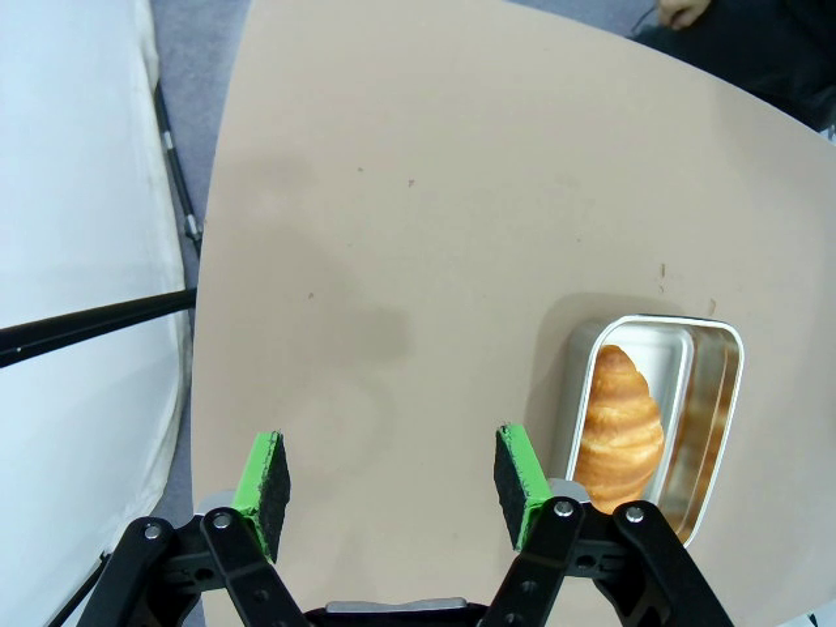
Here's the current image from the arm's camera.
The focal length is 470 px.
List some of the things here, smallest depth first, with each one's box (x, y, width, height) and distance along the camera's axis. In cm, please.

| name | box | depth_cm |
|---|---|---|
| golden brown croissant | [573, 346, 91, 167] | 27.7 |
| metal tray | [551, 315, 192, 231] | 32.5 |

